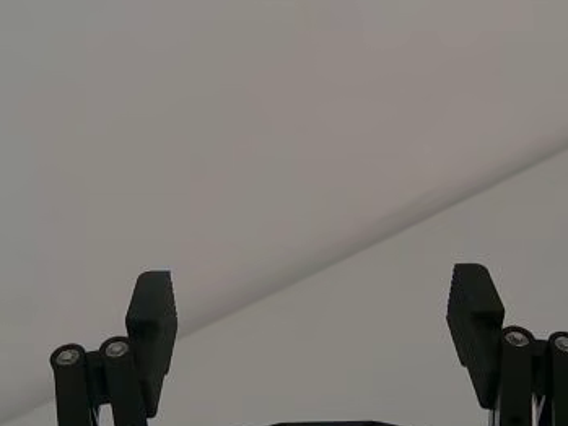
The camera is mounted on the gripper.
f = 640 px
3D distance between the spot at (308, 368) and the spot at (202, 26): 8.2 in
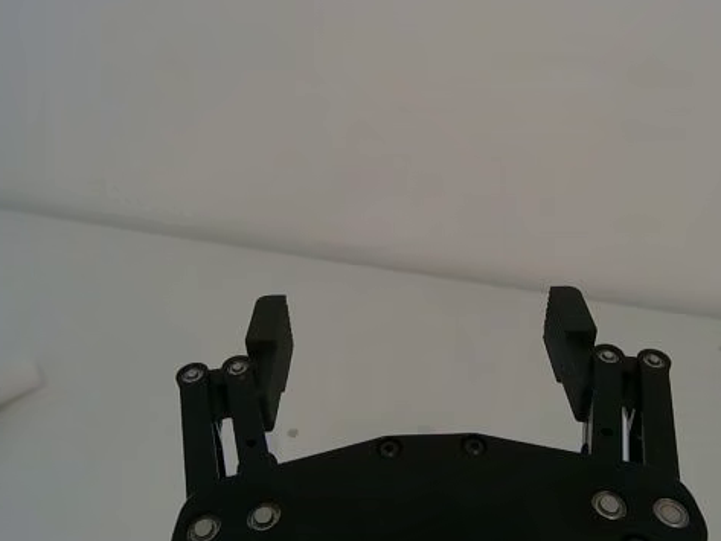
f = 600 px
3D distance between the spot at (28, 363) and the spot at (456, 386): 11.1 in
